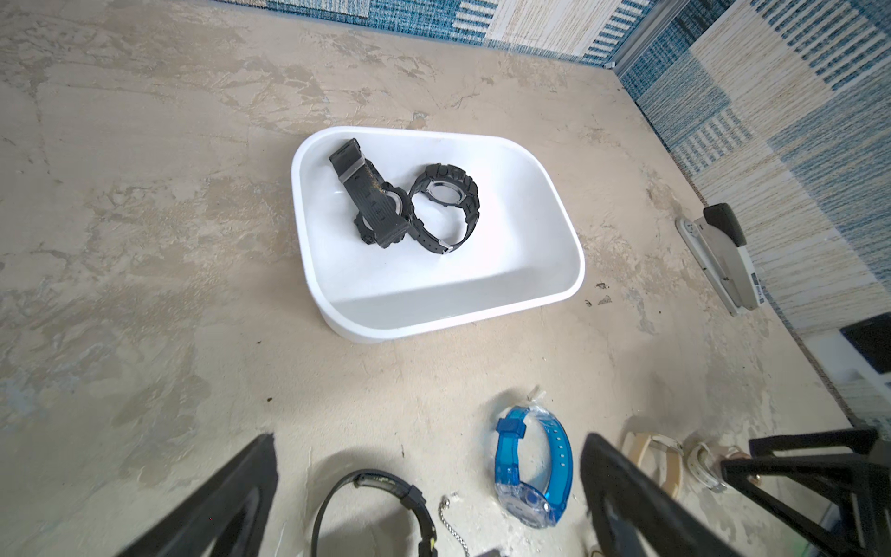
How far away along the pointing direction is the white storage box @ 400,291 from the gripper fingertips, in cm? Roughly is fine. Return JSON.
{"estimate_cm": 18}
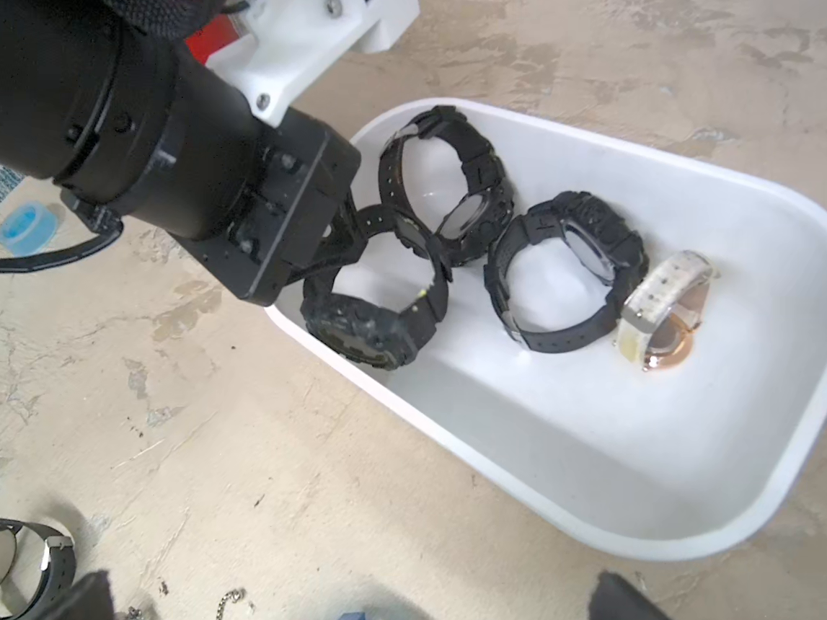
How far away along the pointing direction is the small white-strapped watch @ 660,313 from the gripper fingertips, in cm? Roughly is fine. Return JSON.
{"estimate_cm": 13}
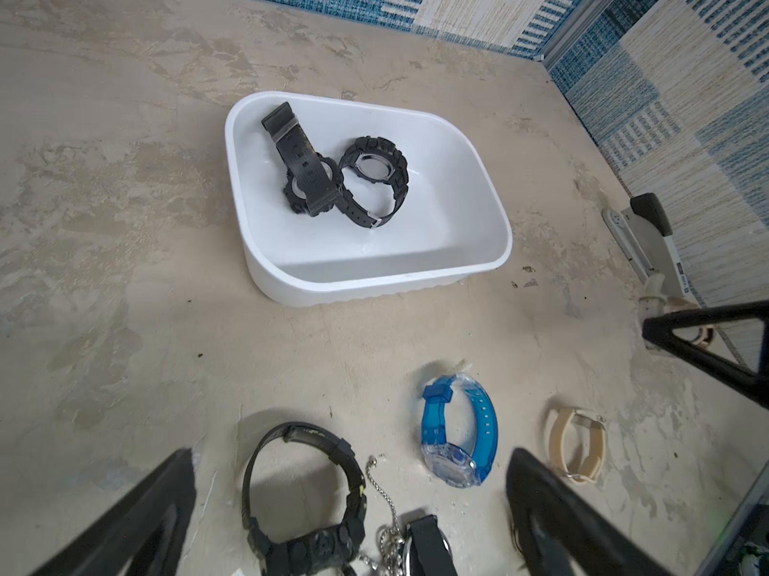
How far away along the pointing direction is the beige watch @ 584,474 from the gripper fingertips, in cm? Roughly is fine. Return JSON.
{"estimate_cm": 12}
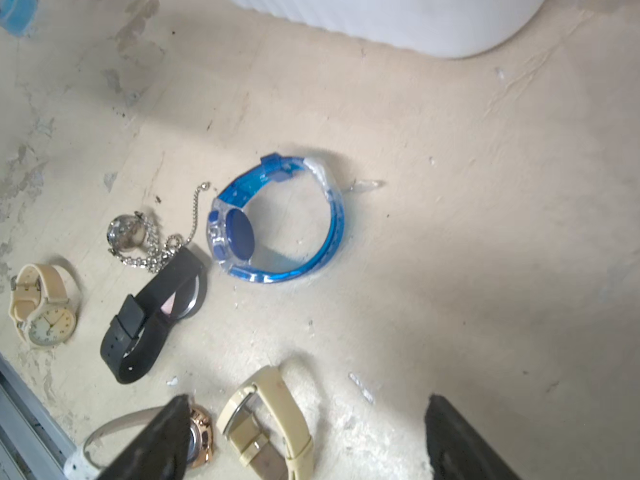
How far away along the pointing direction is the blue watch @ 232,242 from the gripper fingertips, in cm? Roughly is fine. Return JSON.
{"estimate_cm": 10}
